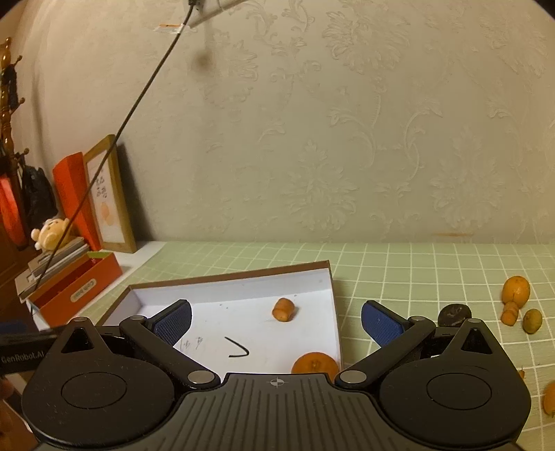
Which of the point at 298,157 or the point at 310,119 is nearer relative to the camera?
the point at 310,119

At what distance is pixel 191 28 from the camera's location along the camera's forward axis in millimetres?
374

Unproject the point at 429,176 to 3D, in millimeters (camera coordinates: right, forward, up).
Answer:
(240, 348, 100)

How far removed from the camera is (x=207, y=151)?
504 mm

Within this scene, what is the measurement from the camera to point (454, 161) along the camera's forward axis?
1.040 feet

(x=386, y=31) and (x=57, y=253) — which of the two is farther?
(x=57, y=253)

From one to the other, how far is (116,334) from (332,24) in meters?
0.452

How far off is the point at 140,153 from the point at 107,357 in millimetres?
676

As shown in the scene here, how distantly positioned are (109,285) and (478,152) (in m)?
0.769

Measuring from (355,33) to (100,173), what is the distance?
2.505ft

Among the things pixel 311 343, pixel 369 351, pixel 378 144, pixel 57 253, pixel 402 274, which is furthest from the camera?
pixel 57 253

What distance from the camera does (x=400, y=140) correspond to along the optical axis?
34.5 centimetres

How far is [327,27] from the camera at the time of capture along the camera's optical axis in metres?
0.299

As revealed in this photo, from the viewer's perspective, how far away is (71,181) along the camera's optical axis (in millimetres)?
670

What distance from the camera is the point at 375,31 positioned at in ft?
0.896

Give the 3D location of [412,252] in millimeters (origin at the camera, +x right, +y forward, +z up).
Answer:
(209, 362, -21)

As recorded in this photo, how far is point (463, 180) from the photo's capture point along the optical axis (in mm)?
322

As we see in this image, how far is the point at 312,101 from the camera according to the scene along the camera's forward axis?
37.4 cm

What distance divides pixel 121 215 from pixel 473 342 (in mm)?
770

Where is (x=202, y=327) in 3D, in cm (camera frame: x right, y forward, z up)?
(-9.9, 32.0, -11.7)

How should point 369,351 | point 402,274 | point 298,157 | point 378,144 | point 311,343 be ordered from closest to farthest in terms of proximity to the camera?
point 369,351 < point 311,343 < point 402,274 < point 378,144 < point 298,157

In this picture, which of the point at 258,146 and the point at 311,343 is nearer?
the point at 311,343

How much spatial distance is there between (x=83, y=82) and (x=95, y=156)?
0.299 metres
